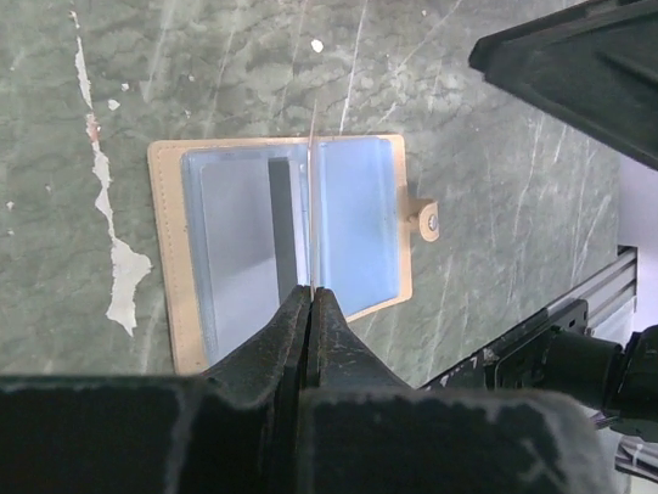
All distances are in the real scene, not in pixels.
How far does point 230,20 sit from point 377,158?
107mm

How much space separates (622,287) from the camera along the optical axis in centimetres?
61.8

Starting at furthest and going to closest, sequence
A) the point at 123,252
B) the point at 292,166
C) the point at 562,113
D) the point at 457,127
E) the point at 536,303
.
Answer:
the point at 536,303 → the point at 457,127 → the point at 292,166 → the point at 123,252 → the point at 562,113

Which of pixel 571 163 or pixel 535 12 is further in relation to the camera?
pixel 571 163

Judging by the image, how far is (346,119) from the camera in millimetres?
266

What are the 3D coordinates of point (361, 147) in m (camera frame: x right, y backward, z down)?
(0.018, -0.264, -0.055)

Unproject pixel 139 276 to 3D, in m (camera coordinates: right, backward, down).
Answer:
(-0.078, -0.197, 0.012)

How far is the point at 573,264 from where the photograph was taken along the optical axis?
0.506 metres

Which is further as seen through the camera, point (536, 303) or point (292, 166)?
point (536, 303)

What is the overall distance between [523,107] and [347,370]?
15.02 inches

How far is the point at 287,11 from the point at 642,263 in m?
0.626

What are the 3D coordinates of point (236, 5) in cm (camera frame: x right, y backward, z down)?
(-4.2, -21.4, -11.0)

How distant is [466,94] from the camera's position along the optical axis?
0.341 m

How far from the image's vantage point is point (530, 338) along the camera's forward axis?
16.84 inches

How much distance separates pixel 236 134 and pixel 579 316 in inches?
17.27

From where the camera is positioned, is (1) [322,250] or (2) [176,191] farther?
(1) [322,250]

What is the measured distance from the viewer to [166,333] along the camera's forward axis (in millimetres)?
207

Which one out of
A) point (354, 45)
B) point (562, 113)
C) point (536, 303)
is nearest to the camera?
point (562, 113)

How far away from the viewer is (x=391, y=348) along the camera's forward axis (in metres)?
0.311

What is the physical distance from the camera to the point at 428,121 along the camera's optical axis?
31.4 cm

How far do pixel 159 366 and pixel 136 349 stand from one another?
14mm

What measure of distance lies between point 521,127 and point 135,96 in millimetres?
322

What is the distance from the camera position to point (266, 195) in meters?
0.228
